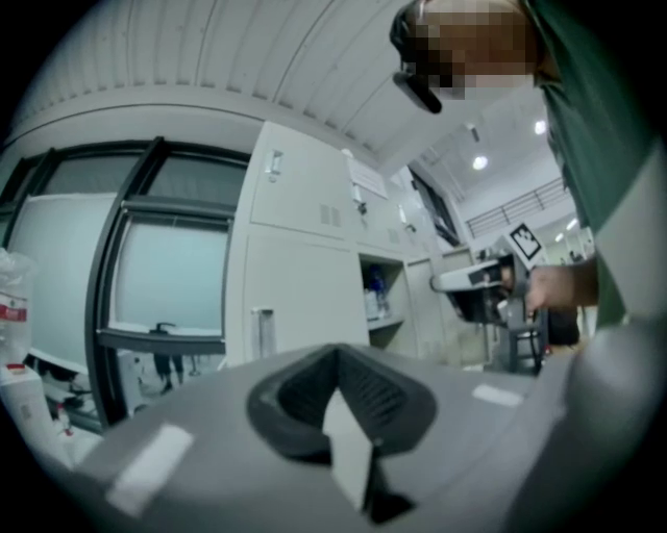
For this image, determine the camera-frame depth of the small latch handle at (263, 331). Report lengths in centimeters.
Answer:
roughly 25.4 centimeters
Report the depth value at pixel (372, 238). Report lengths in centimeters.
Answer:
roughly 50.3 centimeters
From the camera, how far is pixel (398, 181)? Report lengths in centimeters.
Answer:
roughly 200.8 centimeters
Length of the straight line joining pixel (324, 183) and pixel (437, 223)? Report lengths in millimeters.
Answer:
roughly 3678 millimeters
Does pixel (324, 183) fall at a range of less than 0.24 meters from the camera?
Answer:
no
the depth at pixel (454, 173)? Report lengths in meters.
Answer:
roughly 4.119 meters
